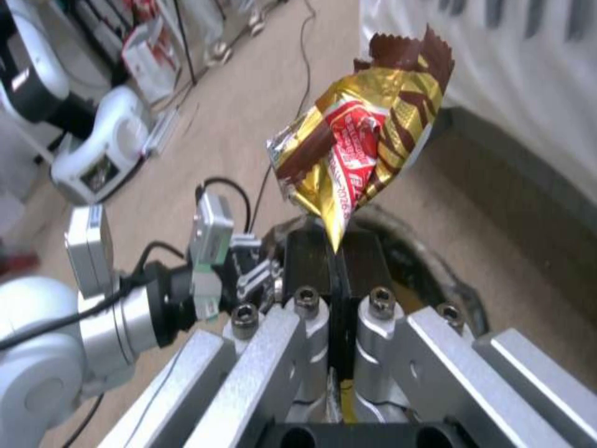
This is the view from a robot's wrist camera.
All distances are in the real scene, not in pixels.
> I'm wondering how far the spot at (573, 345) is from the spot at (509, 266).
0.13 m.
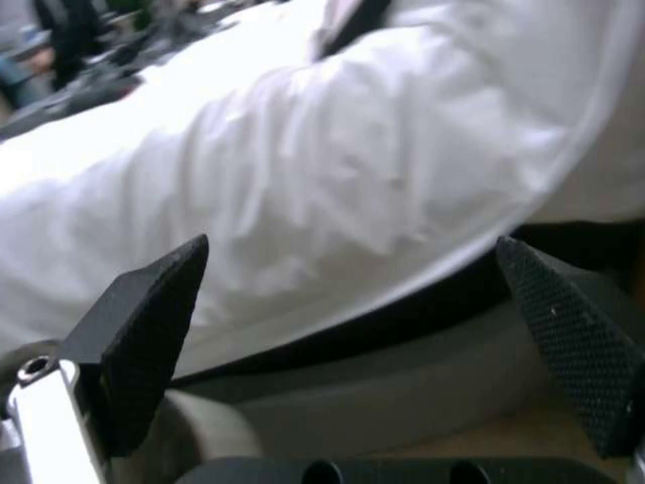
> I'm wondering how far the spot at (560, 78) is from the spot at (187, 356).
0.53 m.
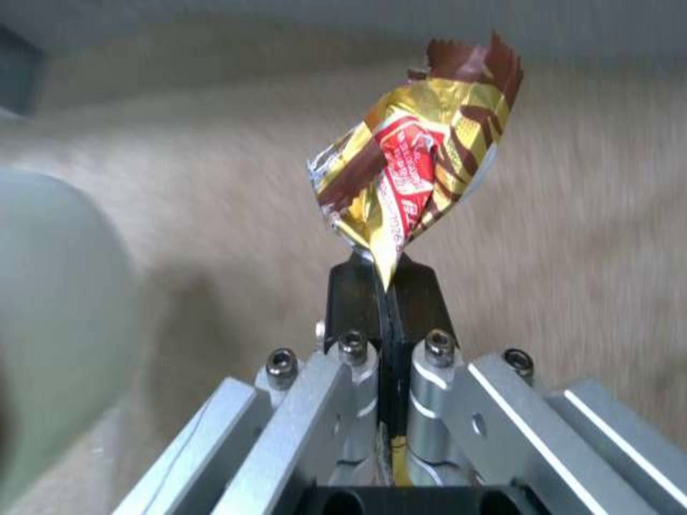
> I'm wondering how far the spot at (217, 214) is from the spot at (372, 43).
0.23 m.
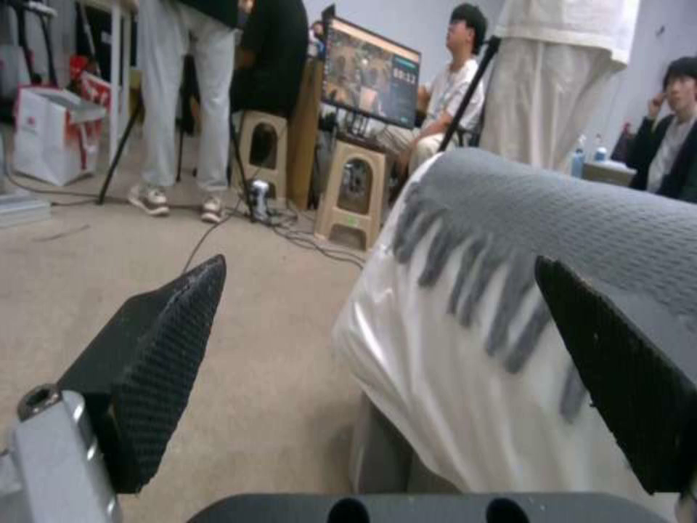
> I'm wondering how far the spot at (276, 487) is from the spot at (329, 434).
0.16 m.
